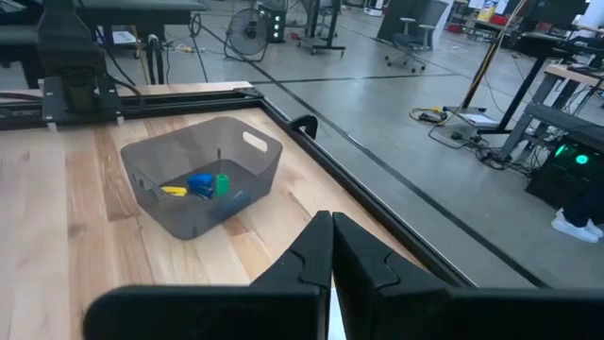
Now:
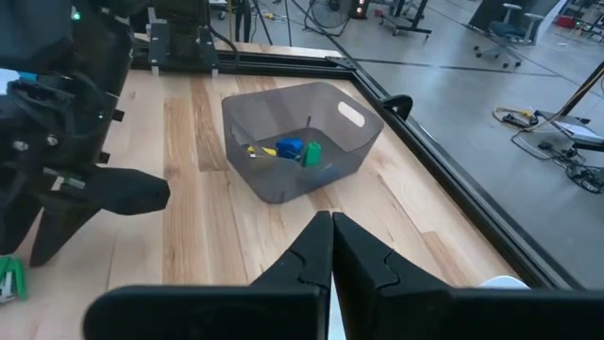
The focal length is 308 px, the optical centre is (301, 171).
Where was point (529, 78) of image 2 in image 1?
[434, 79]
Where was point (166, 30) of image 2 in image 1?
[59, 85]
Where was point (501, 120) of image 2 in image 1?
[417, 119]
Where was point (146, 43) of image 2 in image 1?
[39, 100]
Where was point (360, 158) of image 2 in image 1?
[269, 180]
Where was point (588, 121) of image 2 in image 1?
[484, 109]
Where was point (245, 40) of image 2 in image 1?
[160, 77]
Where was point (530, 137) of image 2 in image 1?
[443, 130]
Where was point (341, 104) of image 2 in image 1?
[245, 133]
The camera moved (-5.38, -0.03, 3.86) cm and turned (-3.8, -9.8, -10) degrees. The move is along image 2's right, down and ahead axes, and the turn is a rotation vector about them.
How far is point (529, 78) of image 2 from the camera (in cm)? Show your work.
In image 1: (434, 79)
Lens distortion: small
With the camera's turn undone = (434, 79) rotated by (3.8, 9.8, 10) degrees = (524, 78)
Parallax in x = 524 - 529 = -5 px, too small to triangulate
Estimated depth: about 402.0 cm
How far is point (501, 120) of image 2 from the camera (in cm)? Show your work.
In image 1: (417, 119)
Lens distortion: small
With the camera's turn undone = (417, 119) rotated by (3.8, 9.8, 10) degrees = (494, 120)
Parallax in x = 494 - 501 = -7 px, too small to triangulate
Estimated depth: about 299.0 cm
